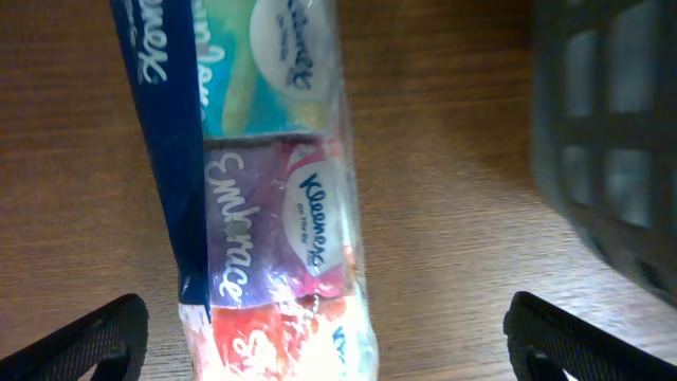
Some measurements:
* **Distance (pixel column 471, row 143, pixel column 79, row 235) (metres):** 0.200
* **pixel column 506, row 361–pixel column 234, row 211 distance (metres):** 0.086
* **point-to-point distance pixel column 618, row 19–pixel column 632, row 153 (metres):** 0.037
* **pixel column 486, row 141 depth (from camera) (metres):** 0.163
